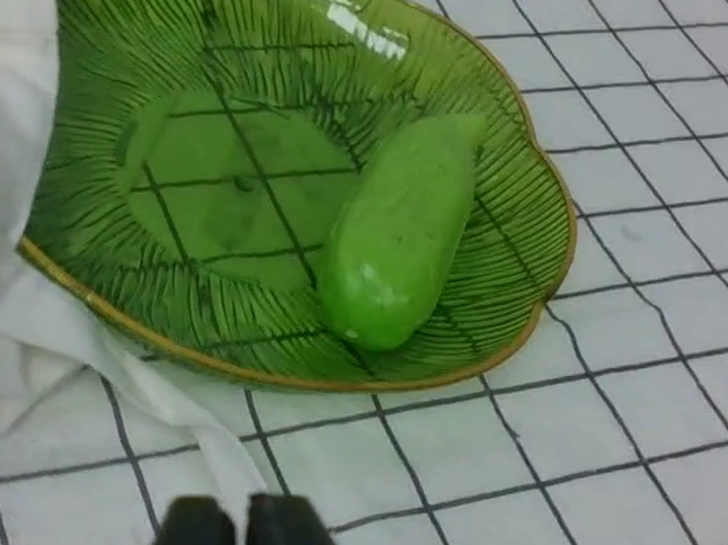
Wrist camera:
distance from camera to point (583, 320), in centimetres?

around 50.2 centimetres

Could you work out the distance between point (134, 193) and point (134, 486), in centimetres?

around 12.9 centimetres

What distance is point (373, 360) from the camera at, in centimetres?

around 43.3 centimetres

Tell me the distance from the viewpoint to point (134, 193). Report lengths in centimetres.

around 45.1 centimetres

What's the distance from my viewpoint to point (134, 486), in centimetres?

around 37.0 centimetres

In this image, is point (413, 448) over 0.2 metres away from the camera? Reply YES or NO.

YES

